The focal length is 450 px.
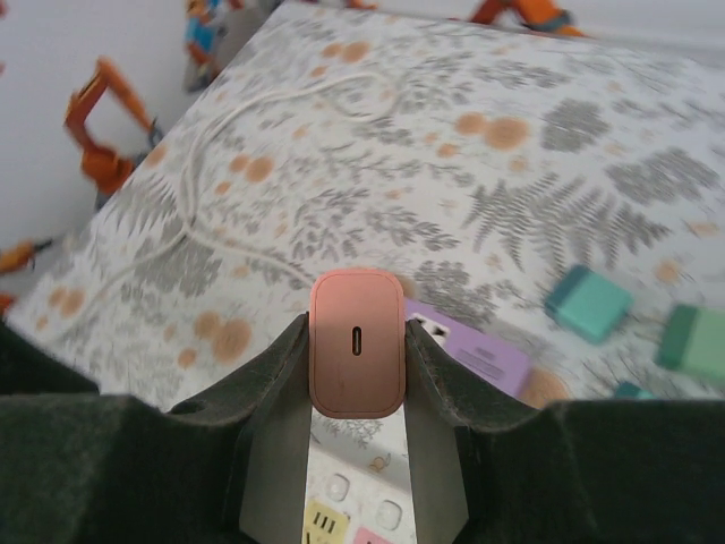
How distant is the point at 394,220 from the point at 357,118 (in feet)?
0.502

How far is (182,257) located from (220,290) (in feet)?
0.285

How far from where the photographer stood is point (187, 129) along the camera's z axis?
2.172 ft

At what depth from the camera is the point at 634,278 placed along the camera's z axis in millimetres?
329

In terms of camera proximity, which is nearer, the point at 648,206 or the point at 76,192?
the point at 648,206

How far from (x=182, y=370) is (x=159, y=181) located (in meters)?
0.305

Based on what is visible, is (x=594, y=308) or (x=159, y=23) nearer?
(x=594, y=308)

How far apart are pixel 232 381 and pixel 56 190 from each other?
2.437 ft

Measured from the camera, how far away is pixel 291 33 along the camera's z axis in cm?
67.0

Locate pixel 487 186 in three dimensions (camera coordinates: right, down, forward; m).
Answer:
(0.114, -0.078, 0.414)

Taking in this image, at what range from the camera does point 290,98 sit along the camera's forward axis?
0.595 metres

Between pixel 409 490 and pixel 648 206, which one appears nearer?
pixel 409 490

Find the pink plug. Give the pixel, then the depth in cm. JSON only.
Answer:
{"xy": [357, 362], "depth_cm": 12.6}

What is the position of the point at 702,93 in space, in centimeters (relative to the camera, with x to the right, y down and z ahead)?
(28.5, -14.9, 37.2)

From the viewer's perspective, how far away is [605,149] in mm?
385

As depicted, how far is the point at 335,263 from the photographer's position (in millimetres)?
443

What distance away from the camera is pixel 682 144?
0.360m

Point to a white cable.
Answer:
[194, 193]

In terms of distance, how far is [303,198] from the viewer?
0.502 metres
